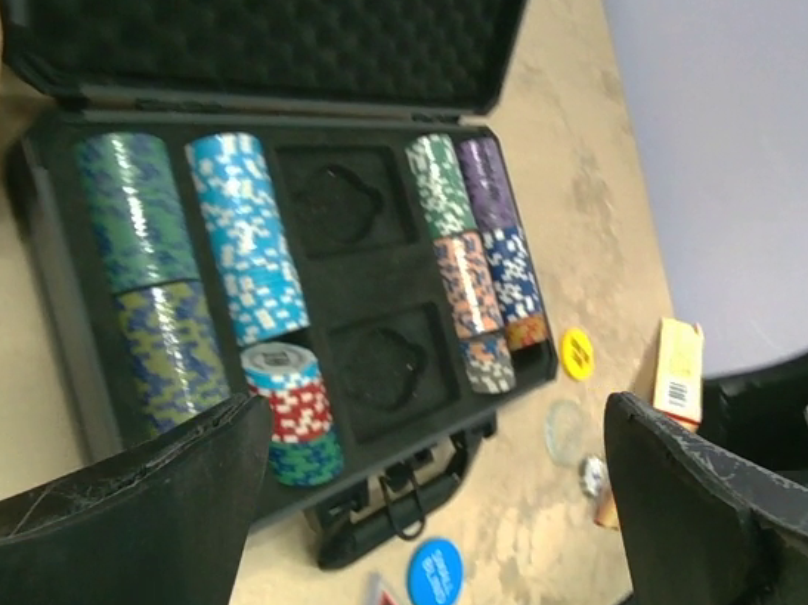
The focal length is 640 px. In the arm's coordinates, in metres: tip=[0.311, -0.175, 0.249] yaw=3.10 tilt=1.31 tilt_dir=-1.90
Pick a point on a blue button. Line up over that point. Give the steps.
Blue button: at (433, 580)
Where the gripper would land: (93, 469)
Error right in the picture ≈ 0.227 m
Error up in the picture ≈ -0.059 m
Picture right, in the arm's axes = (cos(yaw), sin(yaw)) = (cos(3.10), sin(3.10)) = (-0.999, 0.042)
Picture up, in the arm's axes = (-sin(yaw), cos(yaw)) = (-0.042, -0.999)
Move = error right × picture right + error up × picture up = 0.227 × (-0.999, 0.042) + (-0.059) × (-0.042, -0.999) = (-0.224, 0.068) m
Target = tip + move = (0.311, -0.175) + (-0.224, 0.068) = (0.087, -0.107) m
Length of the move = √((-0.224)² + 0.068²) = 0.234 m
Lined up before the move (within 0.02 m)? 0.234 ≥ 0.02, so no
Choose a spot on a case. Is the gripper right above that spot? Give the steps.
Case: at (325, 46)
Where the gripper would land: (93, 469)
Error right in the picture ≈ 0.060 m
Error up in the picture ≈ 0.248 m
Picture right, in the arm's axes = (cos(yaw), sin(yaw)) = (cos(3.10), sin(3.10)) = (-0.999, 0.042)
Picture up, in the arm's axes = (-sin(yaw), cos(yaw)) = (-0.042, -0.999)
Move = error right × picture right + error up × picture up = 0.060 × (-0.999, 0.042) + 0.248 × (-0.042, -0.999) = (-0.070, -0.245) m
Target = tip + move = (0.311, -0.175) + (-0.070, -0.245) = (0.241, -0.420) m
Length of the move = √((-0.070)² + (-0.245)²) = 0.255 m
Lined up (within 0.02 m)? 0.255 ≥ 0.02, so no
